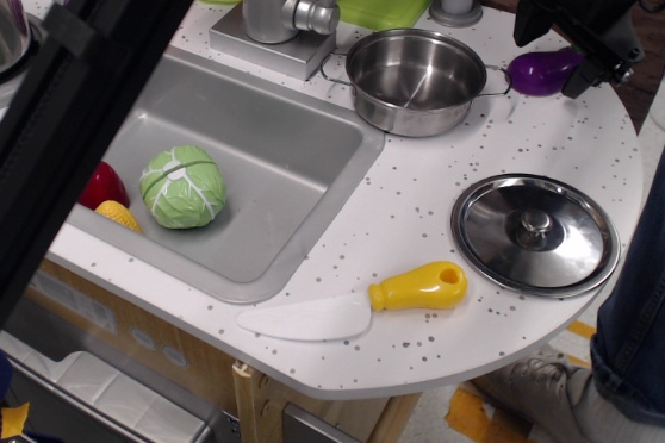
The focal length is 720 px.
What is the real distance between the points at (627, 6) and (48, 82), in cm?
42.1
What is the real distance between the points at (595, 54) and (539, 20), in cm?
5.8
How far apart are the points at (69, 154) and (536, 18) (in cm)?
42.5
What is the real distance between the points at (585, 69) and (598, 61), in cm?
1.2
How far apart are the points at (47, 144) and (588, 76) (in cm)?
41.0
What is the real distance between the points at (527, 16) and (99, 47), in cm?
41.3
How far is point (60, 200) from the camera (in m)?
0.190
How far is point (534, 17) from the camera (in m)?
0.517
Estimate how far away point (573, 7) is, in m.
0.472
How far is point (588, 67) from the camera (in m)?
0.483
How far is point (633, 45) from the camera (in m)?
0.463
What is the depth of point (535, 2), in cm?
50.2
